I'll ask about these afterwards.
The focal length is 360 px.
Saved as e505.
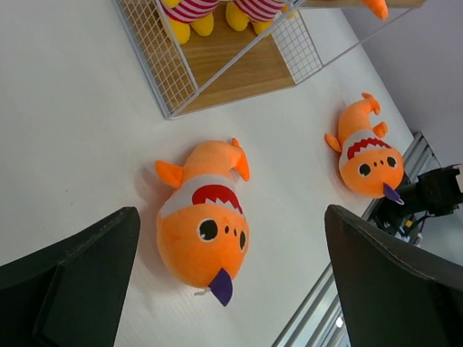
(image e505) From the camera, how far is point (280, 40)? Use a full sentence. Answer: The range from the camera to point (280, 40) is 69.1 centimetres.
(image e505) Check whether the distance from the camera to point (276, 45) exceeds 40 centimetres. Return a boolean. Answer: true
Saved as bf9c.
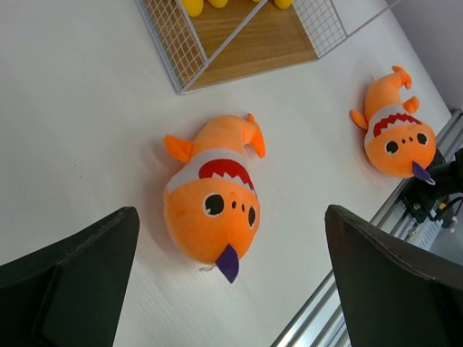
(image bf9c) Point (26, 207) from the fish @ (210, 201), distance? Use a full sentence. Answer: A straight line from point (26, 207) to the fish @ (210, 201) would be 18.1 centimetres long.
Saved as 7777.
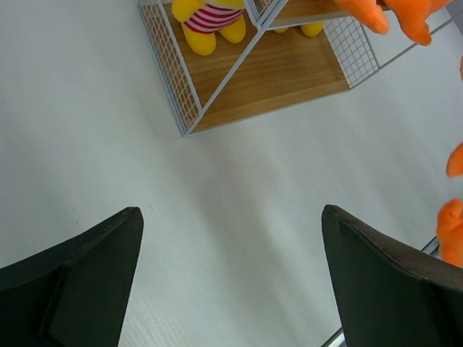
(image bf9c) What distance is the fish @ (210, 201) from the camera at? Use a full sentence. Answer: Relative to the camera, the fish @ (210, 201) sits at a depth of 35.3 centimetres.
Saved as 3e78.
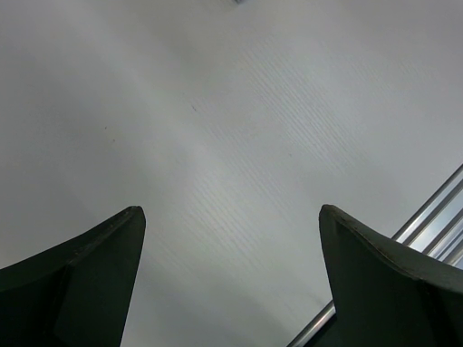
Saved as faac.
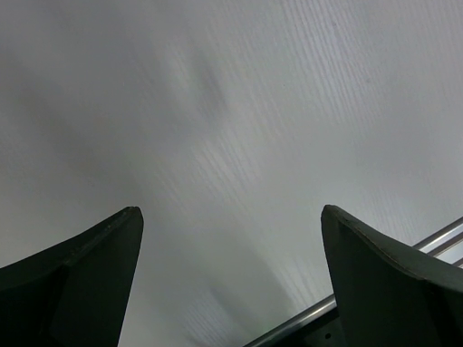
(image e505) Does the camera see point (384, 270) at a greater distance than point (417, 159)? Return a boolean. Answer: false
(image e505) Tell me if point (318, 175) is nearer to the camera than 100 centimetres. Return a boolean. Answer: true
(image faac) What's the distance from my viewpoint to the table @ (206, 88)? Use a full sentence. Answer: The distance from the camera to the table @ (206, 88) comes out to 23.9 centimetres.
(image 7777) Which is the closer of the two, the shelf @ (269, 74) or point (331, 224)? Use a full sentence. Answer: The nearer to the camera, of the shelf @ (269, 74) and point (331, 224), is point (331, 224).
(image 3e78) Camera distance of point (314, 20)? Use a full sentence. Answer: Seen from the camera, point (314, 20) lies at a depth of 38.7 centimetres.
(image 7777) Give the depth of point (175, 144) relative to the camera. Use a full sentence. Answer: The depth of point (175, 144) is 46.5 centimetres.
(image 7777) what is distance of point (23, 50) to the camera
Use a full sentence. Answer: Relative to the camera, point (23, 50) sits at a depth of 42.3 centimetres.
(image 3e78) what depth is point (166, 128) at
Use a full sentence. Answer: Point (166, 128) sits 35.7 centimetres from the camera.
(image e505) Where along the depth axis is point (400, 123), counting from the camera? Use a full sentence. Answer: The distance from the camera to point (400, 123) is 93.0 centimetres.
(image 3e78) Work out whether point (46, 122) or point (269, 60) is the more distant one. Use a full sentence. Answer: Of the pair point (46, 122) and point (269, 60), the one farther out is point (269, 60).
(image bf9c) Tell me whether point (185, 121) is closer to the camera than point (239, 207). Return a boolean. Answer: false
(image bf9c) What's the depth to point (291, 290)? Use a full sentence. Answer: The range from the camera to point (291, 290) is 48.9 centimetres.
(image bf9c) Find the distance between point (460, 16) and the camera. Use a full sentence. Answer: The z-distance from the camera to point (460, 16) is 80.0 centimetres.
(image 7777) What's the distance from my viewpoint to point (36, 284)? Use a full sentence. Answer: The range from the camera to point (36, 284) is 7.1 centimetres.
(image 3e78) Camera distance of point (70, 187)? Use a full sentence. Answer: The distance from the camera to point (70, 187) comes out to 33.8 centimetres.
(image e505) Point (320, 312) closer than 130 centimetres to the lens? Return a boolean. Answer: true
